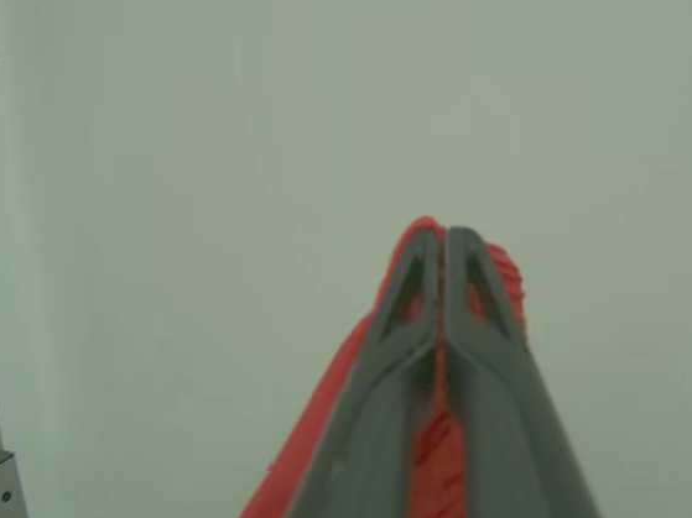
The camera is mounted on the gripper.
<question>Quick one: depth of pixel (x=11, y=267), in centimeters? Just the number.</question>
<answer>76.4</answer>
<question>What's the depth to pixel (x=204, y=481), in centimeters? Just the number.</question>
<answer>71.1</answer>
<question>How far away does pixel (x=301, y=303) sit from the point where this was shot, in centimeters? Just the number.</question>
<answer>61.3</answer>
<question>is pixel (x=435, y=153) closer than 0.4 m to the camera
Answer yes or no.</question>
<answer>No</answer>
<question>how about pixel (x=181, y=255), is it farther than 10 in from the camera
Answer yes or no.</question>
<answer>Yes</answer>
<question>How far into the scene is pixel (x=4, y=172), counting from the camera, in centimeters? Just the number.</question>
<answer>74.3</answer>
